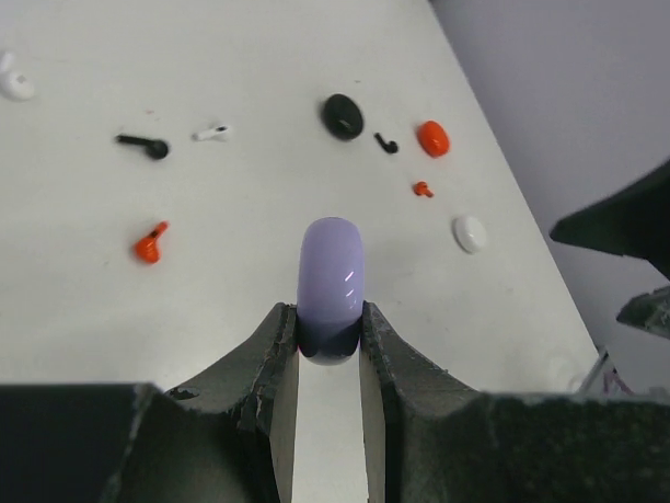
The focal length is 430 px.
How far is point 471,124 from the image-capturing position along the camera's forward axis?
2.297 ft

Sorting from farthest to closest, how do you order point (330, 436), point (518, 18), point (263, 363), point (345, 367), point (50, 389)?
1. point (518, 18)
2. point (345, 367)
3. point (330, 436)
4. point (263, 363)
5. point (50, 389)

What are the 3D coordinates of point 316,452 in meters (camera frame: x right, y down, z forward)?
(-0.013, 0.138, 0.293)

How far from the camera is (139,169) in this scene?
11.22 inches

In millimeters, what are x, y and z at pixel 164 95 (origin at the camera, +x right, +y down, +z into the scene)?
(-128, -117, 321)

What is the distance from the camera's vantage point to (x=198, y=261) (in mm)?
289

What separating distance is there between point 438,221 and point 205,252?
0.308 m

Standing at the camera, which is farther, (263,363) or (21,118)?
(21,118)

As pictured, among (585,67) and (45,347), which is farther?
(585,67)

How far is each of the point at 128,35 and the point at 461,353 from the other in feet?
1.355

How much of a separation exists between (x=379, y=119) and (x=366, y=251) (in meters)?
0.186

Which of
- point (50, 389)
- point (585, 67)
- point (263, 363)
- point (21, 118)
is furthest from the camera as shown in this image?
point (585, 67)

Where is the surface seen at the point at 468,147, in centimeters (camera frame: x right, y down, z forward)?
(20.1, -15.7, 65.4)

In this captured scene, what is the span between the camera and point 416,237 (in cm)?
47.2

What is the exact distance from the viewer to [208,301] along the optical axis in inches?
11.10

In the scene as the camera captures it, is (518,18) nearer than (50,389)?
No

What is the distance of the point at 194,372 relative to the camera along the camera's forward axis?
25.9 cm

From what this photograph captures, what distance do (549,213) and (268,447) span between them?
0.794 meters

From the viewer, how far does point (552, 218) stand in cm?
75.3

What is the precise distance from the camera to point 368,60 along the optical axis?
0.551 metres

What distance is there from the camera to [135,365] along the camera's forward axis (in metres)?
0.238

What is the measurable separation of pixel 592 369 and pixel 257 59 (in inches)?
25.39

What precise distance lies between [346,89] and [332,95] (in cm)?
6.1
